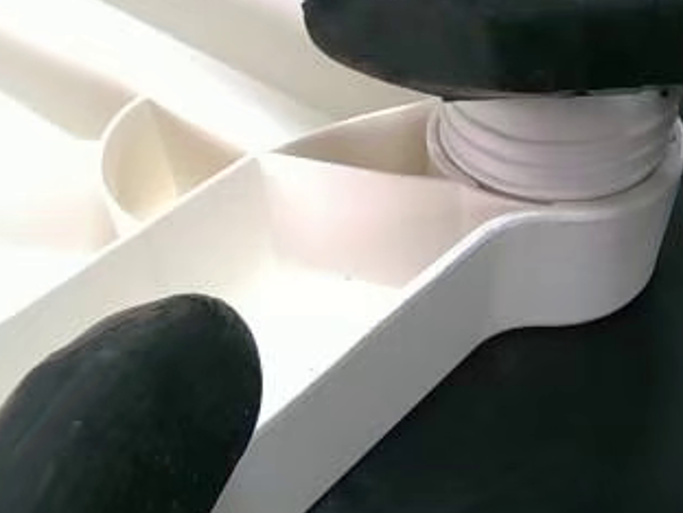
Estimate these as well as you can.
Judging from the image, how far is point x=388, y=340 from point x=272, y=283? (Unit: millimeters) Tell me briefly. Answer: Around 46 mm.
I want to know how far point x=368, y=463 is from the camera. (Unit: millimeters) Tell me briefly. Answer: Roughly 159 mm.
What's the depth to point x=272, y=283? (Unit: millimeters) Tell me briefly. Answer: 179 mm, roughly.
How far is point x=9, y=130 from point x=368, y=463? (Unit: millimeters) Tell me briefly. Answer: ~130 mm
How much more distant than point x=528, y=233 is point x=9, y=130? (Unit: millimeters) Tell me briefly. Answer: Roughly 73 mm.
